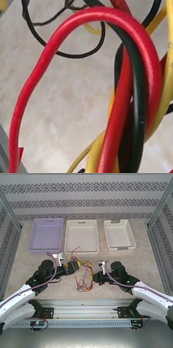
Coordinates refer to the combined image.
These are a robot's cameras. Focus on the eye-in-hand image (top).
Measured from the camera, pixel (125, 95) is 0.063 metres away.
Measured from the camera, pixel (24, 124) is 0.419 metres away.
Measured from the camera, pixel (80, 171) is 0.307 metres away.
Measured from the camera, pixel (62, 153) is 0.347 metres away.
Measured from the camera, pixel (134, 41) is 0.065 metres away.
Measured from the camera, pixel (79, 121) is 0.354 metres away.
